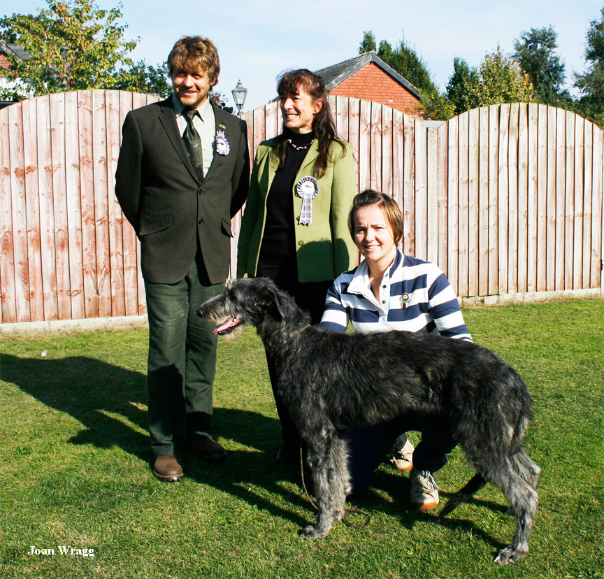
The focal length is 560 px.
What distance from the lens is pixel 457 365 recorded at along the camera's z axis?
278 centimetres

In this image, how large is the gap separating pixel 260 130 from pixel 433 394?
5.70 m

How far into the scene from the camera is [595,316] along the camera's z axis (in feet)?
26.0

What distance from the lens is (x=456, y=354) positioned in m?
2.82

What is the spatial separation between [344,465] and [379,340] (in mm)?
707

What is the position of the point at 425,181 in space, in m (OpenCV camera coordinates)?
(1.84, -1.61, 8.32)

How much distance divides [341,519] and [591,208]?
7.91 m

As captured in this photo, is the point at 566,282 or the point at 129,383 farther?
the point at 566,282

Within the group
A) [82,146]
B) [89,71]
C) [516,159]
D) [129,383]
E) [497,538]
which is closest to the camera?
[497,538]

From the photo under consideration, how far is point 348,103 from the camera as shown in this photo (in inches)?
311

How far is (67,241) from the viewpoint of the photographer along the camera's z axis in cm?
710

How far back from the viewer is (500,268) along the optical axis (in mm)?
8727

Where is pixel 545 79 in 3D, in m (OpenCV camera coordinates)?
(18.24, -15.73, 41.72)

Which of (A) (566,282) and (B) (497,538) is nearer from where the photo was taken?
(B) (497,538)

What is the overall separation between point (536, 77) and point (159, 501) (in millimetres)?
45676

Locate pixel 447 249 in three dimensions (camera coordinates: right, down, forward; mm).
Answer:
(2219, -604, 8523)

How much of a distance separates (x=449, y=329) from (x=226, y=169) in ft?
6.29

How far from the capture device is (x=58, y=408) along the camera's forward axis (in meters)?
4.88

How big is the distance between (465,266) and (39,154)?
243 inches

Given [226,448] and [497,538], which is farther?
[226,448]

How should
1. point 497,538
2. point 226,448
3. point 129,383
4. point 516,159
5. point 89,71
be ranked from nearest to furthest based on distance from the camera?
point 497,538 < point 226,448 < point 129,383 < point 516,159 < point 89,71

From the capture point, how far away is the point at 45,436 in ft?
14.0

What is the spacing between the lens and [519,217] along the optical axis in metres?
8.77
